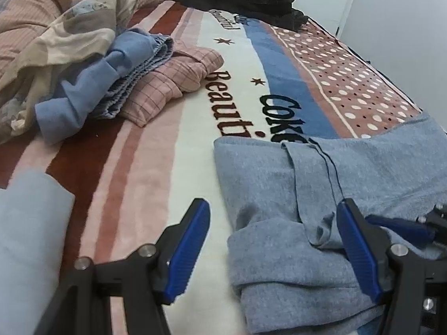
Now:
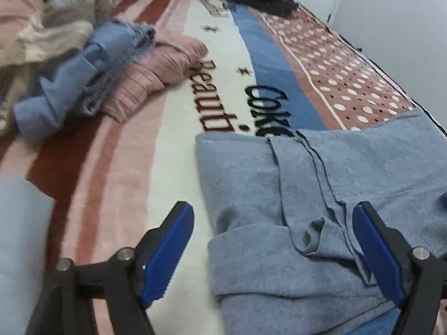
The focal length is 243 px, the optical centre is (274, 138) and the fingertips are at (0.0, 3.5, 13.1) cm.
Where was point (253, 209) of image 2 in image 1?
[271, 205]
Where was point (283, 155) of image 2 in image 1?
[297, 158]
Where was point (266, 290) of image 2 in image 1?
[285, 278]
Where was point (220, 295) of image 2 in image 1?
[241, 285]
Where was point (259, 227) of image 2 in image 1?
[277, 221]
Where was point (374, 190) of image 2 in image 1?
[380, 195]
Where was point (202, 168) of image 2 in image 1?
[221, 169]
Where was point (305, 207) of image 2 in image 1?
[318, 206]
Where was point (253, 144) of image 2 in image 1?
[269, 148]
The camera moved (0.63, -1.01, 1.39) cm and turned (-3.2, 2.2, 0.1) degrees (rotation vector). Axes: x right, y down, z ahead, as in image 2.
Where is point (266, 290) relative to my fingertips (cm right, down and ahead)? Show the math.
In image 1: (285, 278)
Lens distortion: too large to triangulate
Depth: about 12.0 cm
Right of the camera: about -0.4 cm
Down from the camera: about 8.7 cm
From the fingertips = (right, down, depth) - fingertips = (-0.4, 8.7, 12.0) - (0.0, 3.5, 13.1) = (-0.4, 5.2, -1.1) cm
Between the fingers? no
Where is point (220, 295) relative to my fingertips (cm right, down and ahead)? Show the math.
In image 1: (241, 285)
Lens distortion: too large to triangulate
Depth: about 12.2 cm
Right of the camera: about -3.2 cm
Down from the camera: about 9.5 cm
From the fingertips = (right, down, depth) - fingertips = (-3.2, 9.5, 12.2) - (0.0, 3.5, 13.1) = (-3.2, 6.0, -0.9) cm
Between the fingers? no
